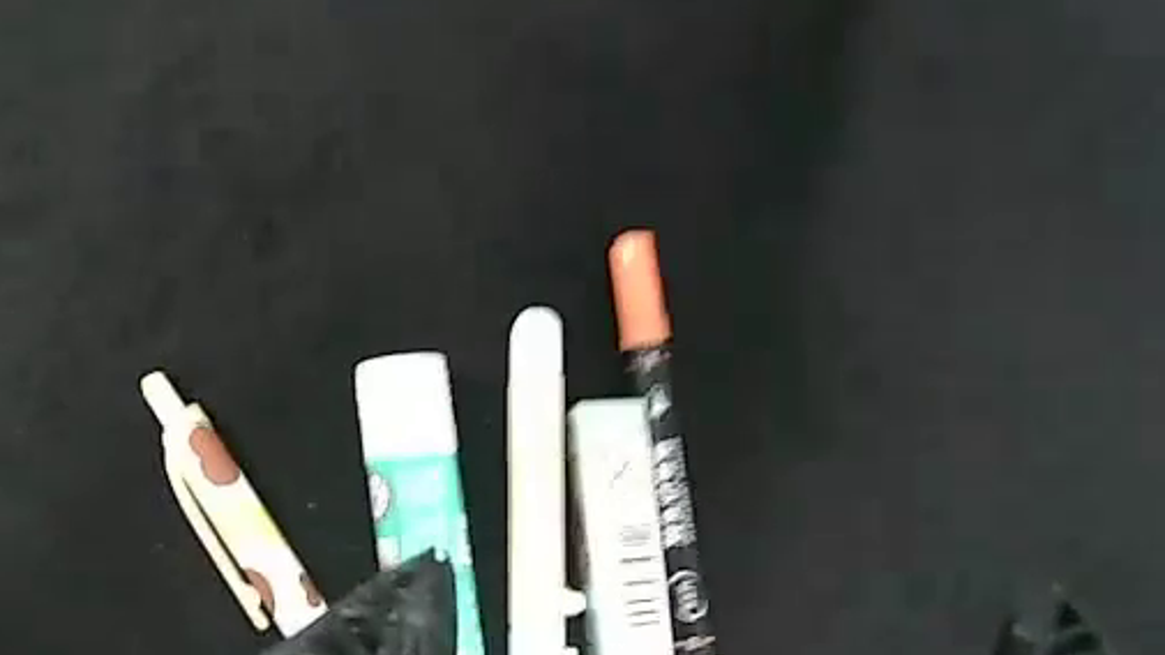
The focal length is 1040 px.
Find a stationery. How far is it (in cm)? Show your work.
Position in the image: (607, 543)
Opposite edges: (583, 538), (659, 531)
Apparent span = sqrt((659 - 583)**2 + (538 - 531)**2) = 76 px
Physical span ~ 1.7 cm
Depth = focal length * physical span / apparent span = 1040 * 1.7 / 76 = 23.3 cm
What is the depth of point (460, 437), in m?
0.245
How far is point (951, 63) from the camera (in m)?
0.271
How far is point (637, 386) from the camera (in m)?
0.248
